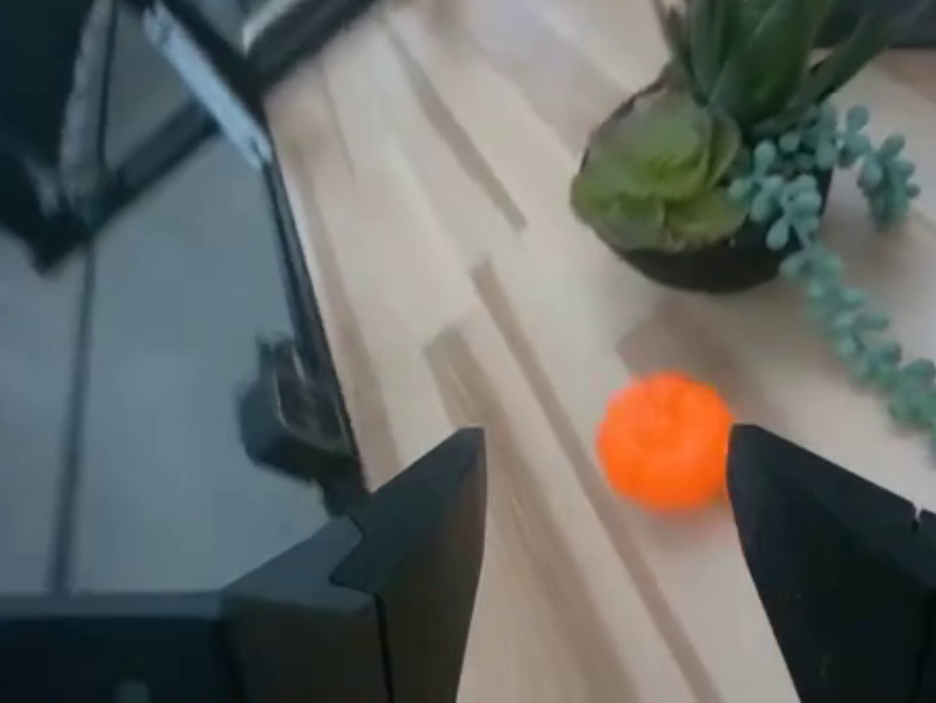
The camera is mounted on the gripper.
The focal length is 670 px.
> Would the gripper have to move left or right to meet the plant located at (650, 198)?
right
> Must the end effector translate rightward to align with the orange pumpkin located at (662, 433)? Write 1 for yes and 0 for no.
1
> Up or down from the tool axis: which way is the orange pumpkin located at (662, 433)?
down
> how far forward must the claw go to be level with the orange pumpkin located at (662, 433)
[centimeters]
about 11.5 centimeters
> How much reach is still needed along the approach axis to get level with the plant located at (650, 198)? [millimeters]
about 149 millimeters
